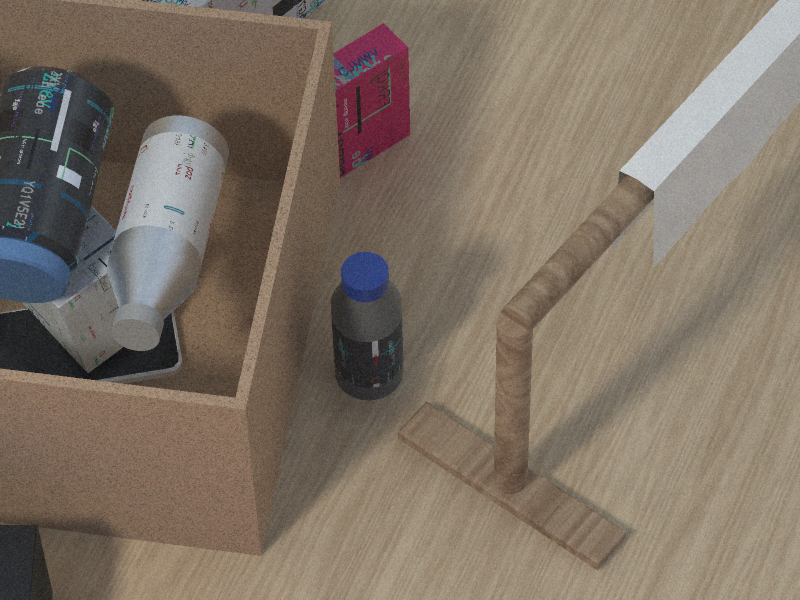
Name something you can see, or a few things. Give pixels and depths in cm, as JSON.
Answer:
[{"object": "bottle", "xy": [164, 225], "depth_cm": 184.7}]

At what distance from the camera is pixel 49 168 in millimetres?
1852

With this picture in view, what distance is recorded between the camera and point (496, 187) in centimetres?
204.6

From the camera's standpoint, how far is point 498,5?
214.0cm

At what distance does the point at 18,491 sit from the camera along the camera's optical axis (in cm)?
186.2

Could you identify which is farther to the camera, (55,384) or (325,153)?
(325,153)

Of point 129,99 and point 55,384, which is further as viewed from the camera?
point 129,99

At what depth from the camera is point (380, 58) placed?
1.989 meters

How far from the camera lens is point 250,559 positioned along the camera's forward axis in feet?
6.166

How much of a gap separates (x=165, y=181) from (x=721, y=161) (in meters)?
0.349

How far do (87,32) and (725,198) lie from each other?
1.474 feet

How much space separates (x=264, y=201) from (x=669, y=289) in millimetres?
284

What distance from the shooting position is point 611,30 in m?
2.125

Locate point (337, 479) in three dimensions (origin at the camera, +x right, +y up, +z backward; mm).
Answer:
(-40, -115, -1912)

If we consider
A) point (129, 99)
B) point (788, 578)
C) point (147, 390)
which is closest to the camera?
point (147, 390)

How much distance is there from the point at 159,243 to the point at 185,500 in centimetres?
16.0

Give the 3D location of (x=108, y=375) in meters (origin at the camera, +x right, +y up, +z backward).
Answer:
(-0.191, -0.049, -1.948)

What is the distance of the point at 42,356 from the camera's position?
6.422 feet
